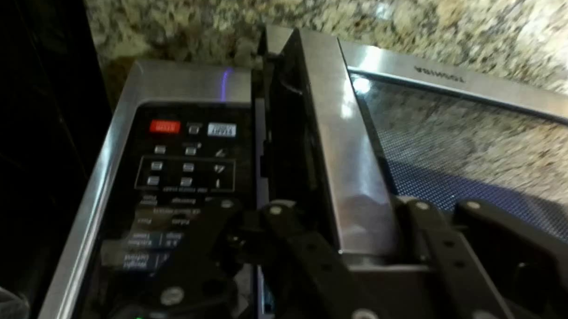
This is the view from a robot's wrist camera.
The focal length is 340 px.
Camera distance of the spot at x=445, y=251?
Maybe 9.3 cm.
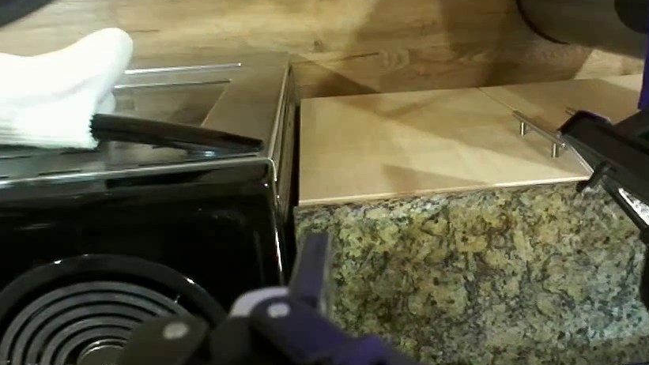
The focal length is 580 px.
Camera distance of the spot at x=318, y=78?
Maybe 133.4 cm.
